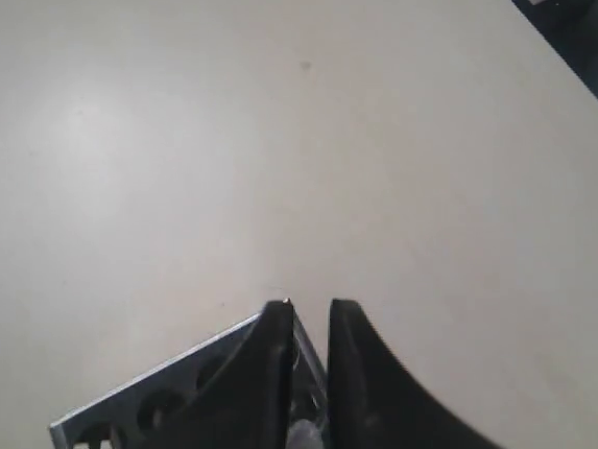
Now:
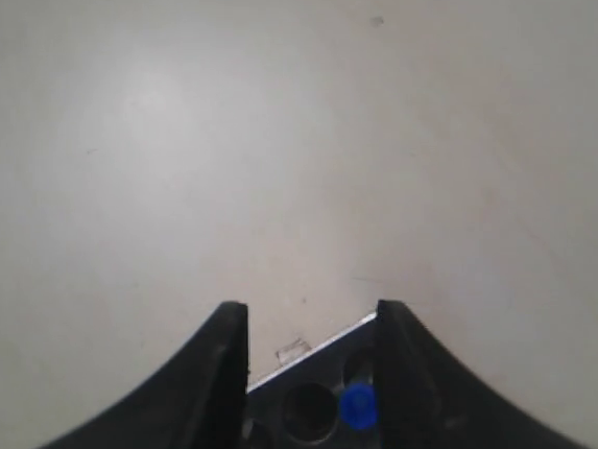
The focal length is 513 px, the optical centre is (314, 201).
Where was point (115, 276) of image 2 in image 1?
[41, 273]
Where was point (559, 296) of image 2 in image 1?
[441, 309]
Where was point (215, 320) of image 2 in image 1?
on the gripper
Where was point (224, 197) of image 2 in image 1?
[156, 207]
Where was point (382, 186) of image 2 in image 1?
[300, 207]
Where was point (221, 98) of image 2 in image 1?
[161, 118]
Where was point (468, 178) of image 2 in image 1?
[373, 205]
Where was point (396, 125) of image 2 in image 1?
[316, 156]
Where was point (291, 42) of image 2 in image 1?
[229, 76]
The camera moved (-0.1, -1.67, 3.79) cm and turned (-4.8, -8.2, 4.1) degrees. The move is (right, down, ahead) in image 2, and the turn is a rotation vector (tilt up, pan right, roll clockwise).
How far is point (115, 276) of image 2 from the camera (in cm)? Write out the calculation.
In image 1: (41, 273)
Lens distortion: small
Without the rotation = (41, 273) rotated by (4.8, 8.2, -4.1) degrees = (135, 242)
Disparity in y = 242 - 276 = -34 px
Pixels from centre = 242 - 201 = 41 px
Depth = (focal length * move down - pixels from centre * move ahead) / disparity = (513 * (-1.67) - 41 * 3.79) / (-34) = (-856.71 - 155.39) / (-34) = -1012.1 / (-34) = 29.8 cm
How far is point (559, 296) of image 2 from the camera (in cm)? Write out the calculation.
In image 1: (441, 309)
Lens distortion: small
Without the rotation = (441, 309) rotated by (4.8, 8.2, -4.1) degrees = (526, 257)
Disparity in y = 257 - 296 = -39 px
Pixels from centre = 257 - 201 = 56 px
Depth = (focal length * move down - pixels from centre * move ahead) / disparity = (513 * (-1.67) - 56 * 3.79) / (-39) = (-856.71 - 212.24) / (-39) = -1068.95 / (-39) = 27.4 cm
